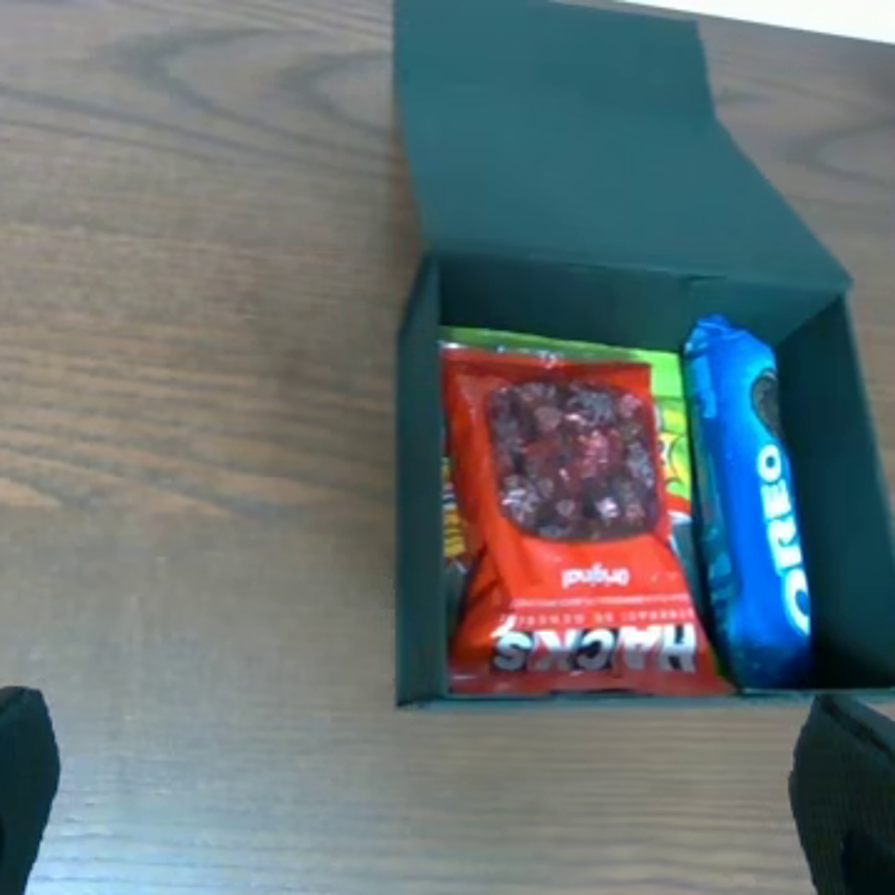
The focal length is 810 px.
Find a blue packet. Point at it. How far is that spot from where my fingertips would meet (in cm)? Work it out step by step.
Where the fingertips would meet: at (410, 734), depth ≈ 9.5 cm
Blue packet: at (757, 585), depth ≈ 35.3 cm
Ahead = object depth − fingertip depth = 35.3 − 9.5 = 25.8 cm
Right of the fingertips ≈ 14.9 cm
Down from the fingertips ≈ 2.6 cm
Total distance = √(ahead² + right² + down²) = √(25.8² + 14.9² + 2.6²) = 29.9 cm
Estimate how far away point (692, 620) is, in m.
0.33
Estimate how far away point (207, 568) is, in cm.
35.5
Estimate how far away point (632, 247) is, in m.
0.36
